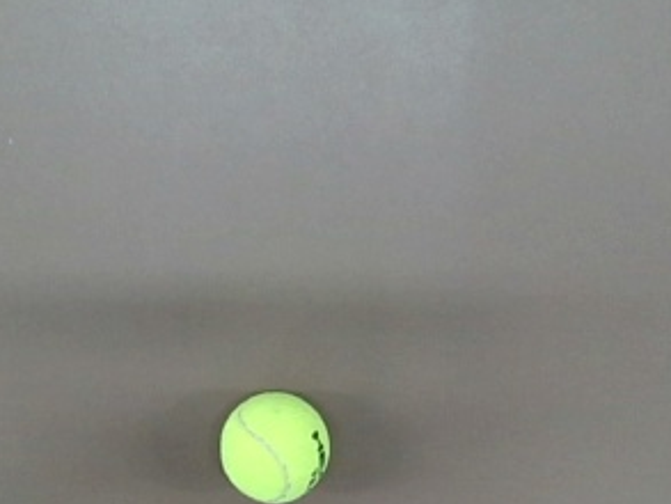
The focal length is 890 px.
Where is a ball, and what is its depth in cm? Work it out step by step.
Pixel: (275, 447)
Edge pixels: (235, 407), (315, 487)
Size in the image = √((315 − 235)² + (487 − 407)²) = 113 px
Physical size ≈ 6.4 cm
Distance from the camera = focal length × physical size / size in the image = 890 × 6.4 / 113 = 50.4 cm
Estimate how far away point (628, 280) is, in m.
0.539
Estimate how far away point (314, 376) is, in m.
0.552
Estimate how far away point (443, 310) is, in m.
0.542
